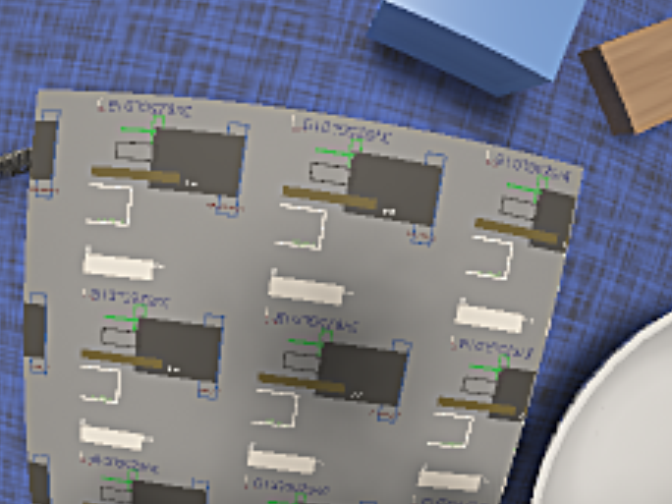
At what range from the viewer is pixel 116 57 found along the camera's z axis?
17.8 cm

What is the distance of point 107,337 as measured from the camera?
169 mm

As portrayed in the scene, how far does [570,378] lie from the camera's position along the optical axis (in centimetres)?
20.1

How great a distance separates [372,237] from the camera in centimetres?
16.9

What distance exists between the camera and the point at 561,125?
0.188 metres

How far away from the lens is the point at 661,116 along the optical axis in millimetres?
172

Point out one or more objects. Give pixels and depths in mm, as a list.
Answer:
- book [272,396]: 175 mm

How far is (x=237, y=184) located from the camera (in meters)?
0.165

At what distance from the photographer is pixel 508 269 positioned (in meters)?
0.172
